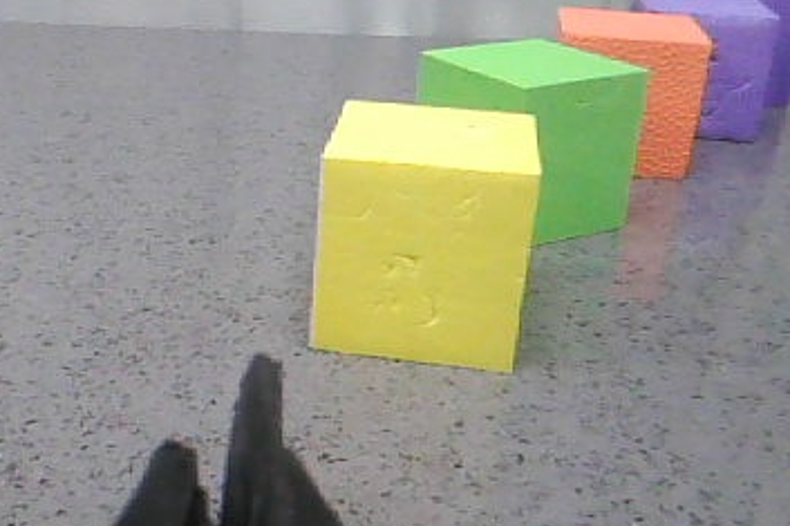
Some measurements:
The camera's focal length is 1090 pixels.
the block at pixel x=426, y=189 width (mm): 58
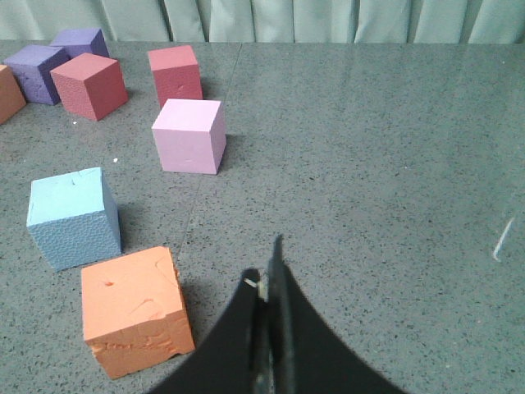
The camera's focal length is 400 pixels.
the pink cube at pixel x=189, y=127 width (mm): 84
